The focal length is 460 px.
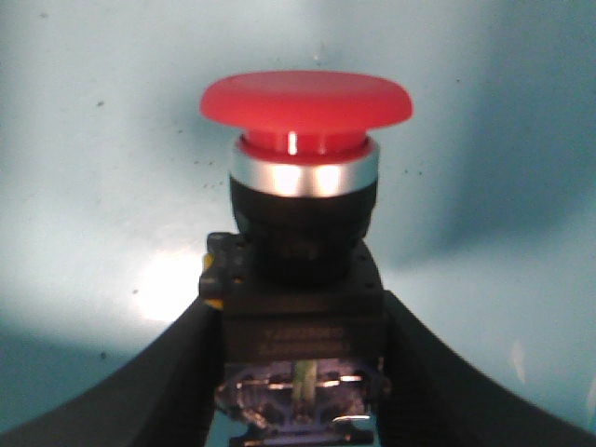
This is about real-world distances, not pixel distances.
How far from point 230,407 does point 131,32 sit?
115mm

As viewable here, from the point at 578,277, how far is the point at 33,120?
7.39 inches

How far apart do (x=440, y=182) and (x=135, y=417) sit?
116mm

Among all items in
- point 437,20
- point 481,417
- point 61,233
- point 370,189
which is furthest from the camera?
point 61,233

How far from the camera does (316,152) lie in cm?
8.4

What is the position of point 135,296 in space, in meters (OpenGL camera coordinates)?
(-0.057, -0.030, -0.165)

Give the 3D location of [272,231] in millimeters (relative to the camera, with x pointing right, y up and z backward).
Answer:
(-4, -4, -88)

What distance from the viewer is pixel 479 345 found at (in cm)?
16.1

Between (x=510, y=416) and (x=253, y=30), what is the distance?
4.82 inches

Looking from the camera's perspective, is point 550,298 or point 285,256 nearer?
point 285,256

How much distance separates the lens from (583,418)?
0.536 ft

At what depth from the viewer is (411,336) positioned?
0.295 ft

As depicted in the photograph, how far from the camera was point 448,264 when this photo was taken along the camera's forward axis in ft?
0.508

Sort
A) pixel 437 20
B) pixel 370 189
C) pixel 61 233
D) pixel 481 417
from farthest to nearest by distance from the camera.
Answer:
pixel 61 233
pixel 437 20
pixel 370 189
pixel 481 417

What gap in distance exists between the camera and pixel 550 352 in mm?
160

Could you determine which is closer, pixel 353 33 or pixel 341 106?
pixel 341 106

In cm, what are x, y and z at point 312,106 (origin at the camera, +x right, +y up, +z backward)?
(0.3, 1.8, -7.8)

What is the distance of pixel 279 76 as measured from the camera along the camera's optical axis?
0.307 ft

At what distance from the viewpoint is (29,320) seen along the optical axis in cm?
17.0

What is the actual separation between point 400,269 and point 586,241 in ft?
0.196

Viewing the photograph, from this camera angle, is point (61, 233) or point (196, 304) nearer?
point (196, 304)

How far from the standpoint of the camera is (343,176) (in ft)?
0.275

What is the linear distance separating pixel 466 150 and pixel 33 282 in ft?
0.513
